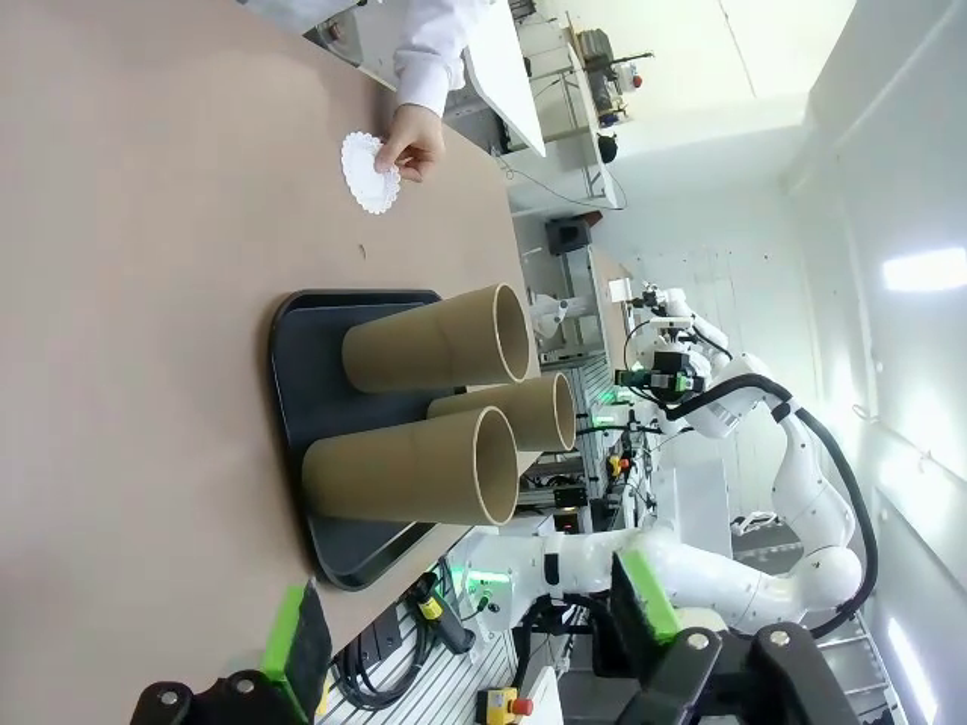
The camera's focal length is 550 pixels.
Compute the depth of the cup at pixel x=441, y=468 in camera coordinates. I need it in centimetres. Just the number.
36.3
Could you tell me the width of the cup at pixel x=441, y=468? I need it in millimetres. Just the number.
72
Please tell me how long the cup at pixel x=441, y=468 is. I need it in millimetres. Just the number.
168
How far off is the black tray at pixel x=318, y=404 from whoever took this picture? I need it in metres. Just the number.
0.457
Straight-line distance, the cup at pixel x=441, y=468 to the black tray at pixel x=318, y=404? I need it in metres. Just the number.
0.152
